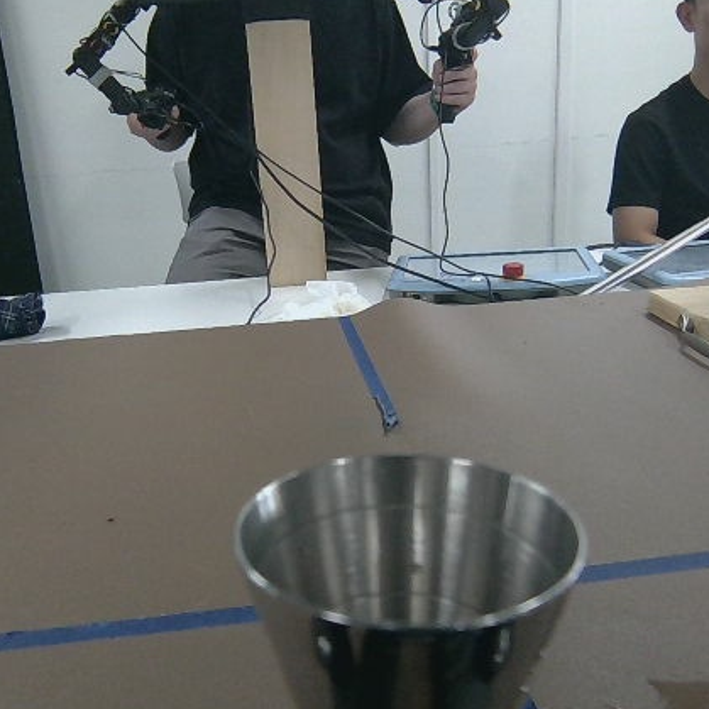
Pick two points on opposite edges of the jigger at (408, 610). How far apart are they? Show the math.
Real size ≈ 6.8 cm
Edge pixels: (258, 610), (559, 610)
Size in pixels = 559 - 258 = 301 px
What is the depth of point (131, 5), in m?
1.160
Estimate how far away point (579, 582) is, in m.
0.295
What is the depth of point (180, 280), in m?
1.387
